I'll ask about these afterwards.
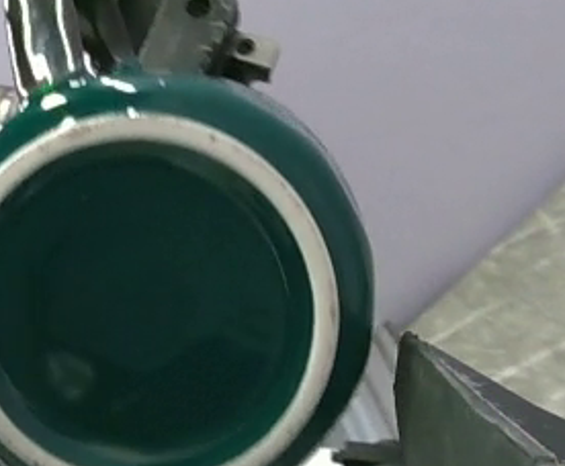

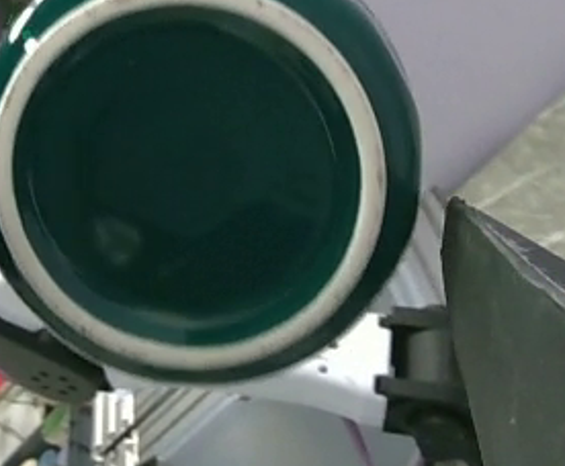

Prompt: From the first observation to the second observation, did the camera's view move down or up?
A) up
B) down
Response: B

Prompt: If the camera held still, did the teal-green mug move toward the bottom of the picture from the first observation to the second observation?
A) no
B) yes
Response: A

